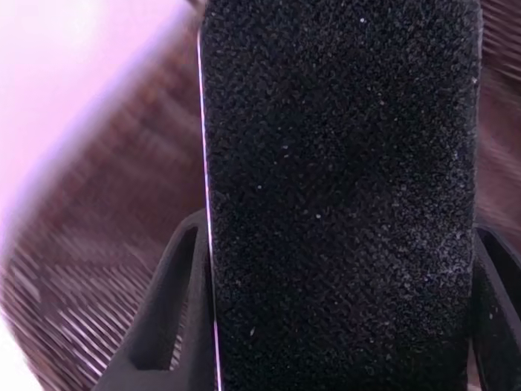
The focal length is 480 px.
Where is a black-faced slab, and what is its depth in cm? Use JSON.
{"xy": [342, 193], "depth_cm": 9.7}
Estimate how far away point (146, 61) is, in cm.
21.8
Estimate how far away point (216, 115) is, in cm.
9.3
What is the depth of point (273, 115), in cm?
9.2
